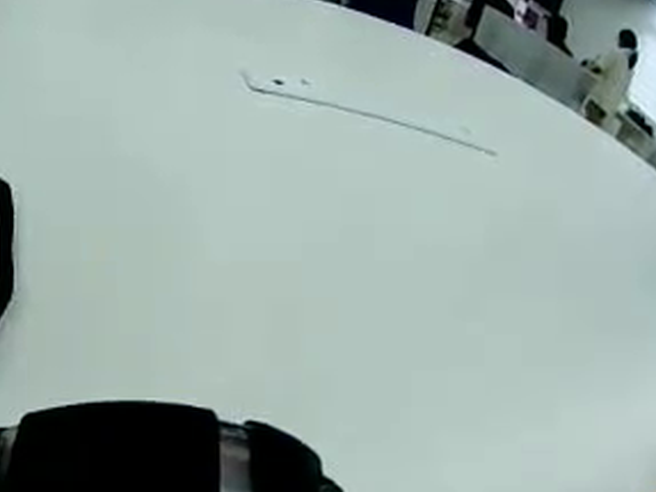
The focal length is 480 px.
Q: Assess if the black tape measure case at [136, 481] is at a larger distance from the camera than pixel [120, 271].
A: No
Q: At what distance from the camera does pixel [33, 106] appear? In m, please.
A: Roughly 0.276 metres
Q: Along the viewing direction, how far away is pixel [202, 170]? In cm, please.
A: Roughly 28.0 centimetres
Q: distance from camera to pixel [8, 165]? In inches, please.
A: Roughly 8.8 inches
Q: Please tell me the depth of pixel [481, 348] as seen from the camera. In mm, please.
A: Roughly 259 millimetres
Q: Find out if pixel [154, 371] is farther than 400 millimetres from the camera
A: No
